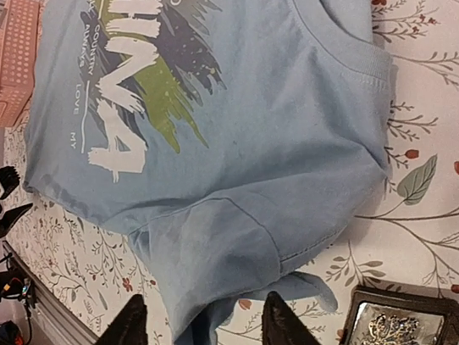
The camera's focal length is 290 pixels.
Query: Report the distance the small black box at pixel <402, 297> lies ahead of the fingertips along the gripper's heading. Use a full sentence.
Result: Along the tool axis, the small black box at pixel <402, 297> sits beyond the tool tip by 1.7 cm.
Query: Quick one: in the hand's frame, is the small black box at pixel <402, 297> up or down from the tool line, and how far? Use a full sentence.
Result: To bring the jaws onto the small black box at pixel <402, 297> vertically in the wrist view, the gripper should travel 4.1 cm down.
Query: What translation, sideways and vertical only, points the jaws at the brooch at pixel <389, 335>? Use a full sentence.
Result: Aiming the tool tip at the brooch at pixel <389, 335> without moving forward requires 11.1 cm right and 6.0 cm down.
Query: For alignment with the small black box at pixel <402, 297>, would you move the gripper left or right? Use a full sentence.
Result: In this image, the small black box at pixel <402, 297> sits on the gripper's right.
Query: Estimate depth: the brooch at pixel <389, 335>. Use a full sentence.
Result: The photo places the brooch at pixel <389, 335> at a depth of 12.3 cm.
